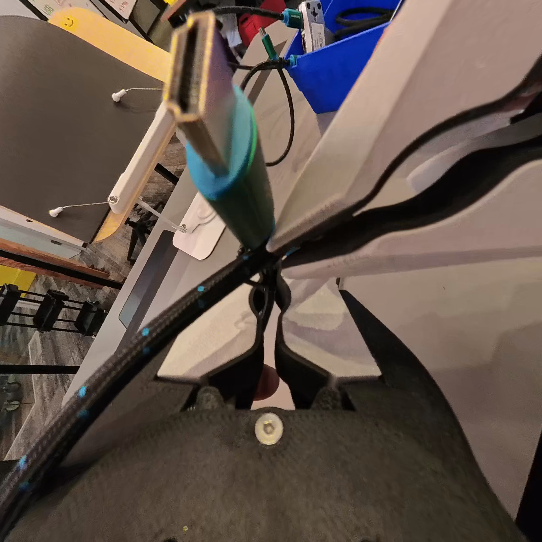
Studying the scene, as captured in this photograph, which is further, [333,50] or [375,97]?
[333,50]

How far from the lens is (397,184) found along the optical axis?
0.286 meters

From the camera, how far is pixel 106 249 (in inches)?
111.13

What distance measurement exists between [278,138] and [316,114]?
0.084m

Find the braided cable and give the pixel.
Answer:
(141, 337)

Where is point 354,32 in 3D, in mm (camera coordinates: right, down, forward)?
(122, -345, 329)

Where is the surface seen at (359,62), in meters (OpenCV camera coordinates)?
(0.117, -0.276, 0.300)

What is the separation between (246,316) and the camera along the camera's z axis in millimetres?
82

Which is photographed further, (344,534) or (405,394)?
(405,394)

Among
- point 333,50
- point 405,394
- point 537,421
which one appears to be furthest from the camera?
point 333,50

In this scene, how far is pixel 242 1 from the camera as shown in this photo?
82.22 inches

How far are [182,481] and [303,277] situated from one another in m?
0.050

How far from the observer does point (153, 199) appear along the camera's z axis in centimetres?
253.1

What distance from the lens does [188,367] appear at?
0.214 ft

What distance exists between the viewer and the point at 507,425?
0.173m

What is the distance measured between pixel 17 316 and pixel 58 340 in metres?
2.569

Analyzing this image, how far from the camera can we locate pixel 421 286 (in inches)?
9.26

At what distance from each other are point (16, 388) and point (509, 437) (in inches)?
171.20
